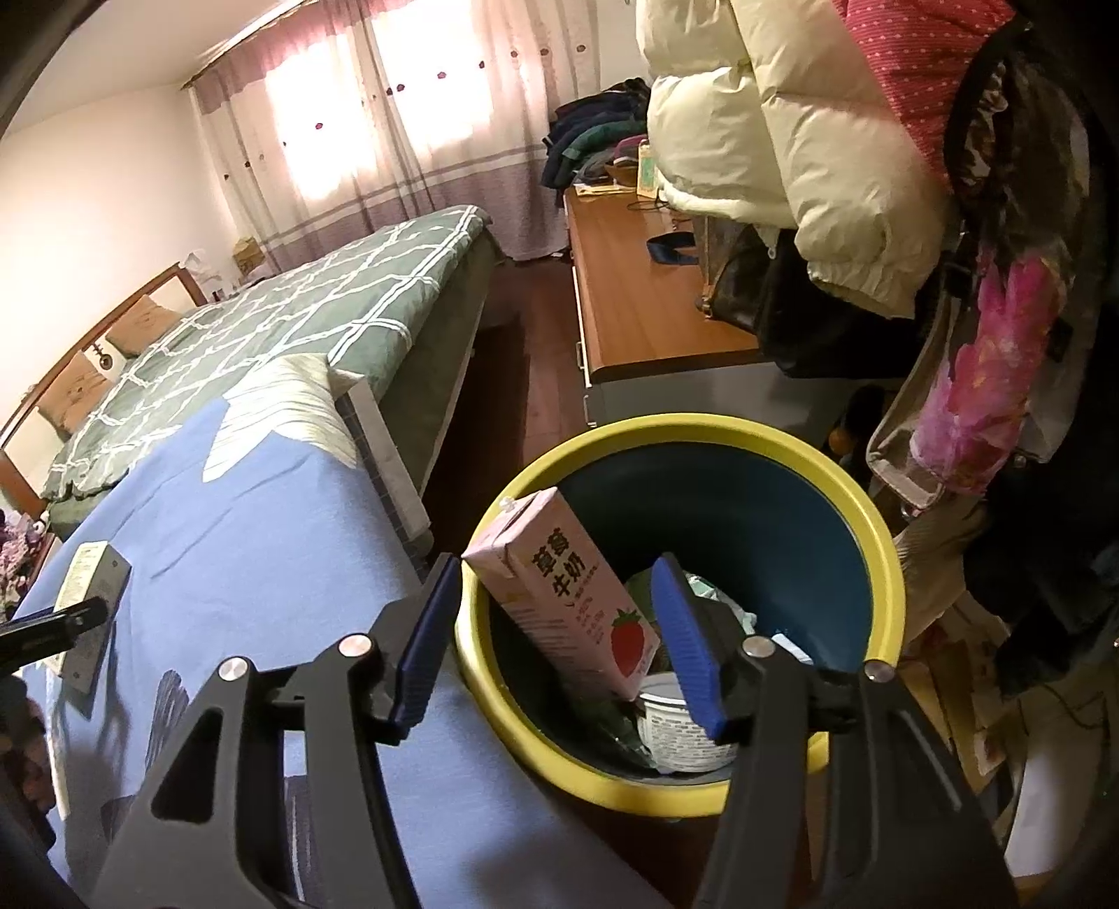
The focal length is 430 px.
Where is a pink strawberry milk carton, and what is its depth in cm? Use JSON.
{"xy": [559, 593], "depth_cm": 20.0}
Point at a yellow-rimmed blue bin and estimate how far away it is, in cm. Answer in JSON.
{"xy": [867, 518], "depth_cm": 18.9}
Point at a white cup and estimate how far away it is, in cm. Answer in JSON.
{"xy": [679, 728], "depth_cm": 19.2}
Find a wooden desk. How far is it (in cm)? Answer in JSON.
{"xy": [643, 294], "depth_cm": 70.7}
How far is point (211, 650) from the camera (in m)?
0.15
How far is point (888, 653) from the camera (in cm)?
13.5
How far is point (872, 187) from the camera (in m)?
0.14
